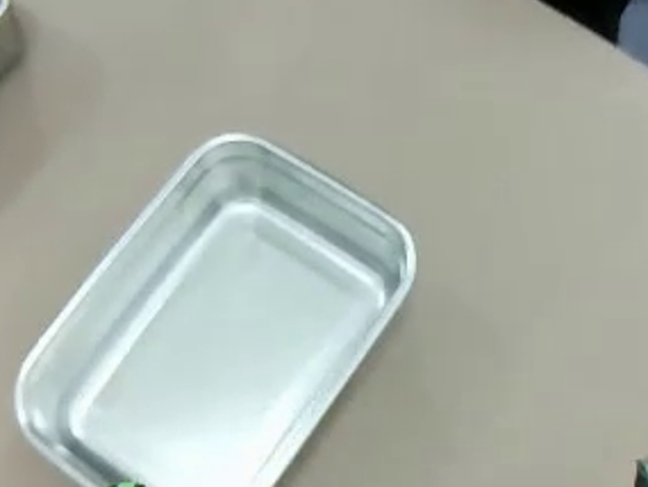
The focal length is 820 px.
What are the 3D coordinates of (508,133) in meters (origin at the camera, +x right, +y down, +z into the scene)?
(0.107, -0.065, 0.476)

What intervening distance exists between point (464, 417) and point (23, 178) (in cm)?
28.6

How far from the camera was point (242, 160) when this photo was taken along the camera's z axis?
42.6 centimetres

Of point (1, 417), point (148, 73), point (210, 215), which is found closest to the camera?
point (1, 417)

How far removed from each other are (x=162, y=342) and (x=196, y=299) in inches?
1.16

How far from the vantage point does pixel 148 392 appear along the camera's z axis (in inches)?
16.51

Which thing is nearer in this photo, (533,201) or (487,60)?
(533,201)

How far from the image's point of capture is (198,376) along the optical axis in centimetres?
42.2

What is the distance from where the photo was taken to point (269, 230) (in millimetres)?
453

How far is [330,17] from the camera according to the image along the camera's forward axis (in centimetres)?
51.0

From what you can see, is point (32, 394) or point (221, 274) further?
point (221, 274)

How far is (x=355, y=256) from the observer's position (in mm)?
443

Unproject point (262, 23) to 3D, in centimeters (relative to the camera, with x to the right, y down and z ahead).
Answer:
(-3.9, -13.8, 50.8)

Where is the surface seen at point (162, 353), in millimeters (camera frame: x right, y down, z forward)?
(-85, 57, 427)

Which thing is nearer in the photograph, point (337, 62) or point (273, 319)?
point (273, 319)

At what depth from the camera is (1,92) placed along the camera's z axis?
1.619 feet

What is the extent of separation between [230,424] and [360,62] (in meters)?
0.228

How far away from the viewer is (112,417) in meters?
0.414

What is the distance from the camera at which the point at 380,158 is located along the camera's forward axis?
0.470 meters

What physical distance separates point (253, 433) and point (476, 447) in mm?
113

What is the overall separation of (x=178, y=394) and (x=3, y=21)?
9.63 inches

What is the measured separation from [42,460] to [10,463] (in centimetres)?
1.8

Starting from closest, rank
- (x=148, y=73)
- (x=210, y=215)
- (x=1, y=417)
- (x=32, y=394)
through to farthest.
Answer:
(x=32, y=394)
(x=1, y=417)
(x=210, y=215)
(x=148, y=73)
